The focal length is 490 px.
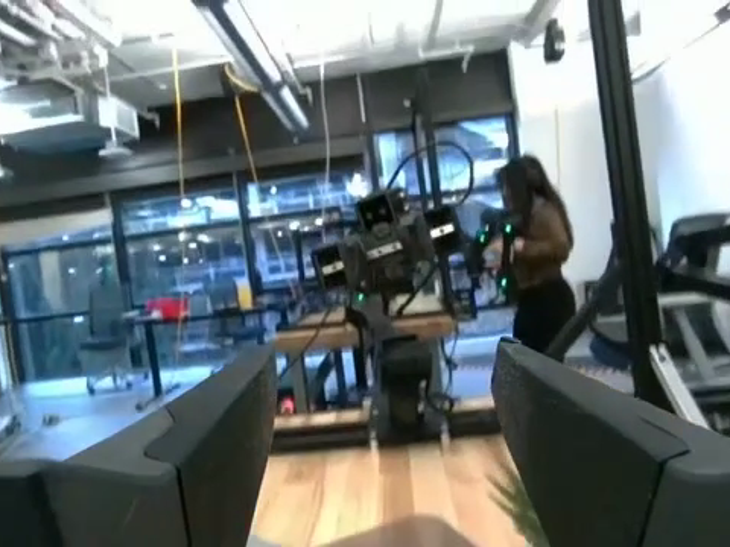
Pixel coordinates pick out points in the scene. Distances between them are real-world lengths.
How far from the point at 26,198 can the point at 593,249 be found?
17.664 feet

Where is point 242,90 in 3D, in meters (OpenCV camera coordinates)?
(-1.177, -1.753, 4.657)

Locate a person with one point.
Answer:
(542, 251)

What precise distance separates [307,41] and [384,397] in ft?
12.729

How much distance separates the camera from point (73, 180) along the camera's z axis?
4.702 m

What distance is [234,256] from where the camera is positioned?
4694 mm

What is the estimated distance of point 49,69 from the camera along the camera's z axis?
3.361 meters

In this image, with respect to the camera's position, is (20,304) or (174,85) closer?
(174,85)

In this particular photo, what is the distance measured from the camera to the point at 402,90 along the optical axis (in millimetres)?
4663

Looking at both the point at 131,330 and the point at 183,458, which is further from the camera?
the point at 131,330

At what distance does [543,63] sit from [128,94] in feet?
12.225

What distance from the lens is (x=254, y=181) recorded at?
469.8cm

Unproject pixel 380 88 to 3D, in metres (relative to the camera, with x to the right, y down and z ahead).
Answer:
(0.142, -1.738, 4.667)

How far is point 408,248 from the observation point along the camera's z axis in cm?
58.9

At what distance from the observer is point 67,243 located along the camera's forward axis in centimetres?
471.3

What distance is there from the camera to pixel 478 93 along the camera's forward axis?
4.645 m

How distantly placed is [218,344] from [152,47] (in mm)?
2629

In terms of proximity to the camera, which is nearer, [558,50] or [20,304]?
[558,50]
